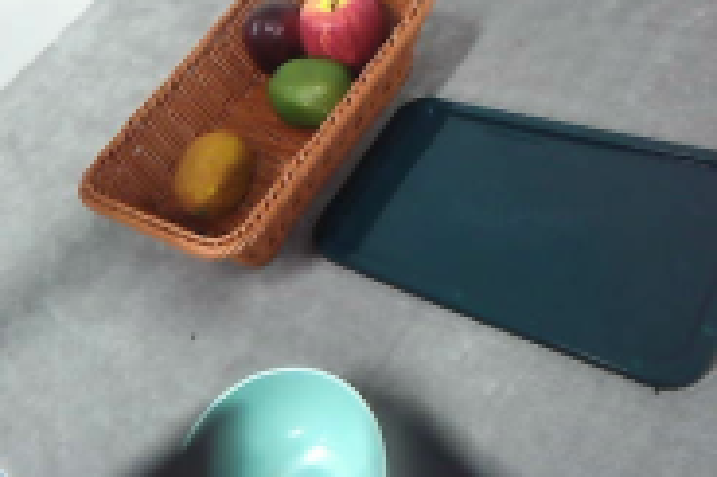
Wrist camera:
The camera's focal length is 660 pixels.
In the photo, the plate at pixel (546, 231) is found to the right of the gripper.
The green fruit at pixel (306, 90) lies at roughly 51.1 cm from the camera.
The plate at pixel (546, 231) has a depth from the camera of 42.8 cm.
